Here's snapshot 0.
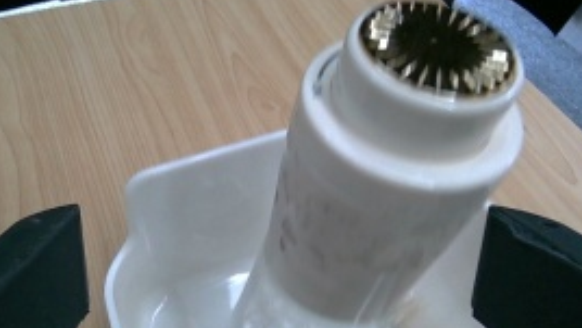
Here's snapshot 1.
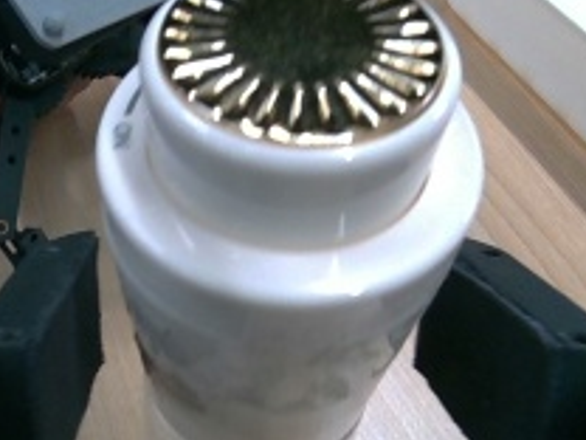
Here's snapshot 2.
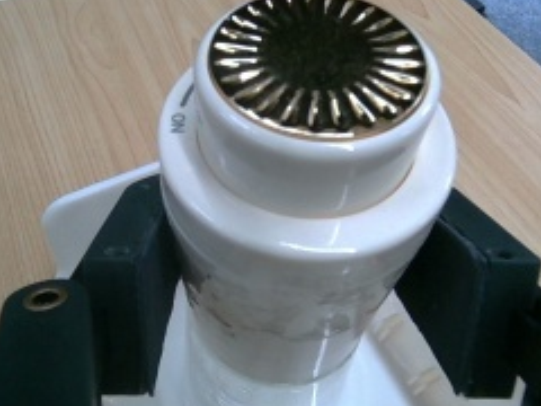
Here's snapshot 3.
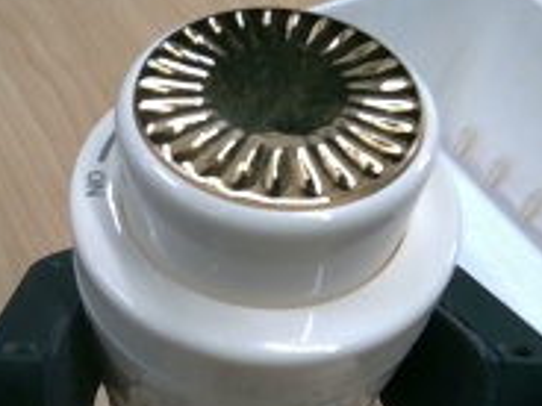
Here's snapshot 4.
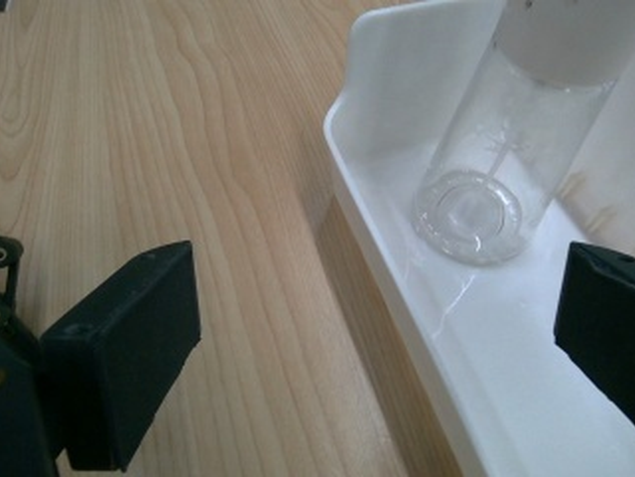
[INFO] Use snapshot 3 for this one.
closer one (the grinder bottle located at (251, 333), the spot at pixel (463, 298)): grinder bottle located at (251, 333)
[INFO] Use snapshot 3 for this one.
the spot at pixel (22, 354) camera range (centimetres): 6.7
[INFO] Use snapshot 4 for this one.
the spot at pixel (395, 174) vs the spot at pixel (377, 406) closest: spot at pixel (377, 406)
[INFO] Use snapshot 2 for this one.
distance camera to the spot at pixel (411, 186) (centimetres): 7.0
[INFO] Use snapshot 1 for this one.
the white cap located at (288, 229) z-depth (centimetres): 7.3
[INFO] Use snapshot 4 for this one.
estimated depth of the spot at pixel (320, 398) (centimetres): 18.6
